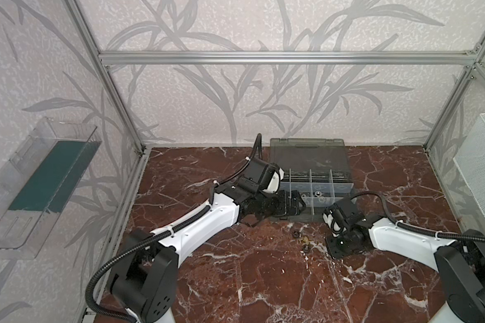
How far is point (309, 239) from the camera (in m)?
0.97
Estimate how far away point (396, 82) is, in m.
1.07
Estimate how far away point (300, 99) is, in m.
1.12
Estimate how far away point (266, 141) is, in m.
1.26
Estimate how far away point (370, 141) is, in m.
1.29
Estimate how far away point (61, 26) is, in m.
0.83
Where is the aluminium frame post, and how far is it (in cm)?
(448, 109), 111.4 cm
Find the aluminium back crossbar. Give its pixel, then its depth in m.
(297, 58), 0.990 m
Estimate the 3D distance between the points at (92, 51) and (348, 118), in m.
0.90
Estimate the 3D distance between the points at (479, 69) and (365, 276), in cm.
73.8
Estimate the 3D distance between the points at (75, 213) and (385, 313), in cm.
92.9
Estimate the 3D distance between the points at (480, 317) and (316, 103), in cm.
85.1
